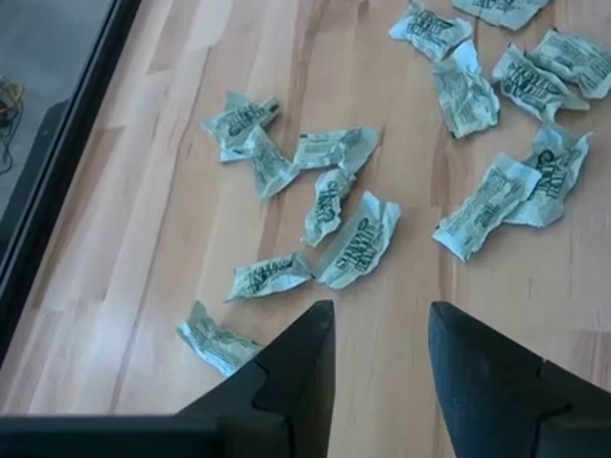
Input: How far into the scene is the spot at pixel x=97, y=186, counting from the camera (metres)? Digits only.
Output: 0.411
Input: I'd like to know which is nearer the camera: the spot at pixel x=479, y=234 or the spot at pixel x=244, y=291.
Output: spot at pixel x=479, y=234
Input: Any idea how far the spot at pixel x=486, y=30 is from the spot at pixel x=97, y=186 (metres)? Digits only.
Output: 0.332
Input: How far is the spot at pixel x=31, y=443 from the spot at pixel x=244, y=291 (metres)? Digits only.
Output: 0.240
Input: Quick one: depth of the spot at pixel x=139, y=343 (metres)? Digits only.
Output: 0.312
Input: What's the camera depth reading for the spot at pixel x=31, y=443 (metres)? Digits only.
Output: 0.036
Input: Report the depth value at the spot at pixel x=486, y=30. Answer in metres. Digits only.
Output: 0.274
Input: Depth reading at the spot at pixel x=433, y=61 (metres)? Digits only.
Output: 0.283
